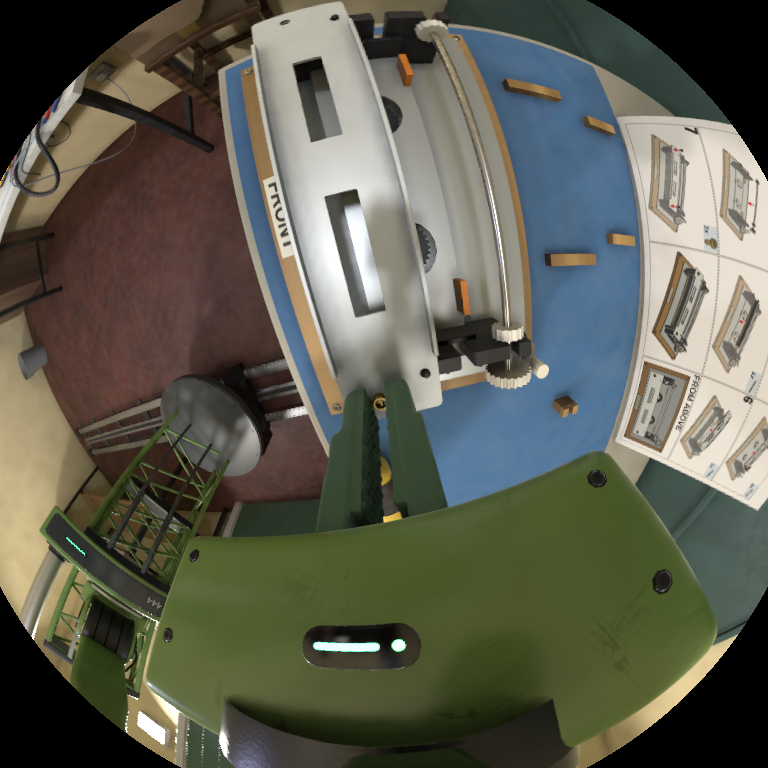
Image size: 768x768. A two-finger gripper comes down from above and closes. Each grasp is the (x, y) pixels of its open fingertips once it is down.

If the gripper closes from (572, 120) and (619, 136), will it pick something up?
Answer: Yes

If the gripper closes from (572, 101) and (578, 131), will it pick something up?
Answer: No

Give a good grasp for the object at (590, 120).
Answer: [[592, 113], [601, 141]]

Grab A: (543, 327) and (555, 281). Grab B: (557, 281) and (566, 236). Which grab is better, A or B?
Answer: B

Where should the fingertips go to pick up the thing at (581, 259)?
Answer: [[568, 240], [570, 277]]

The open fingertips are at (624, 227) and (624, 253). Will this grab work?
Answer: Yes

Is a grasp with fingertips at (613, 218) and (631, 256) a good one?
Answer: Yes

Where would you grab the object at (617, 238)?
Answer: [[617, 223], [619, 255]]

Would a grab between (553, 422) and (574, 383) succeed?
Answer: Yes

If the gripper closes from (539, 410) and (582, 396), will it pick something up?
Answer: Yes

